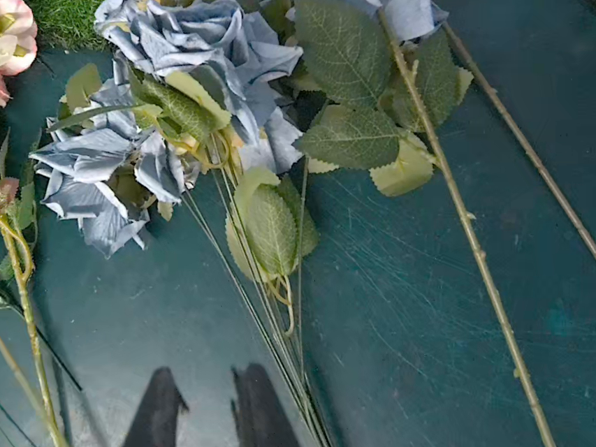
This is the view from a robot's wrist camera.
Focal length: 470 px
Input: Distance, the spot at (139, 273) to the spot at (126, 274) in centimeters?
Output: 1.0
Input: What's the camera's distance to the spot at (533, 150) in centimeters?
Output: 31.6
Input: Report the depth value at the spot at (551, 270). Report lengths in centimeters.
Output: 31.0
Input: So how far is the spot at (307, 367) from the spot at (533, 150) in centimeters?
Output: 18.2
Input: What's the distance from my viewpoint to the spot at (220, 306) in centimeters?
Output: 31.6
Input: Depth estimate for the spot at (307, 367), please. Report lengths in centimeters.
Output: 31.0
